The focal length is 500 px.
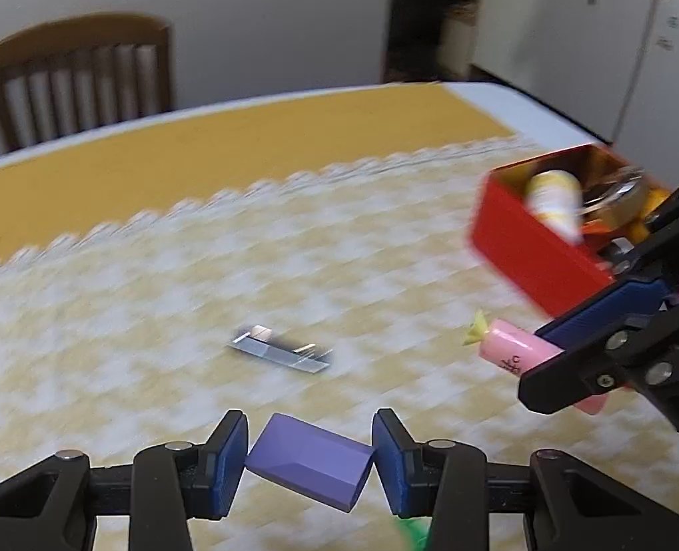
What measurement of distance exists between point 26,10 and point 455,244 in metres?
1.017

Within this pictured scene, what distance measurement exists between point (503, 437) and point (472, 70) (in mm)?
2739

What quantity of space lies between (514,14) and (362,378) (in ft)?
8.156

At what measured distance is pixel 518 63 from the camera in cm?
226.1

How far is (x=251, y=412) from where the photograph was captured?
0.849 ft

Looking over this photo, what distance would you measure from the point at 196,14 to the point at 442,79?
6.557 feet

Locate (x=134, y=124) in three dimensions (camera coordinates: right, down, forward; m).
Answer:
(-0.223, -0.170, 0.498)

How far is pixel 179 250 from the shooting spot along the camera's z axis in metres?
0.350

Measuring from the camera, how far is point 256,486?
0.227 metres

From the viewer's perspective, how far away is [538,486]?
3.24 inches

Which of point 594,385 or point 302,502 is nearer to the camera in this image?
point 594,385

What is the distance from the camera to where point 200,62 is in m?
1.108

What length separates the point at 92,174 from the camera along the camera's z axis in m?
0.420

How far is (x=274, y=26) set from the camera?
1146mm

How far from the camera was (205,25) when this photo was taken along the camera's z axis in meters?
1.053

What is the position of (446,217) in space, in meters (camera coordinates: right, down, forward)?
(0.090, -0.049, 0.410)

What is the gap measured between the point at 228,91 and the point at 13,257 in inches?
38.70

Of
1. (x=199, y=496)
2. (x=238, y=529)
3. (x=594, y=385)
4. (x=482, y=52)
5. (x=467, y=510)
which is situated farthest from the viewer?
(x=482, y=52)

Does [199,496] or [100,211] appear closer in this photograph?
[199,496]

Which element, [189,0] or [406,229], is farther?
[189,0]

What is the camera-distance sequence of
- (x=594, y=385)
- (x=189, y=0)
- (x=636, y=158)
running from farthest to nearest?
(x=636, y=158) → (x=189, y=0) → (x=594, y=385)

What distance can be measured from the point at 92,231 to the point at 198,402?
7.34 inches

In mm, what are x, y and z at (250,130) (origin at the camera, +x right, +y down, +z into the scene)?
(-90, -150, 494)
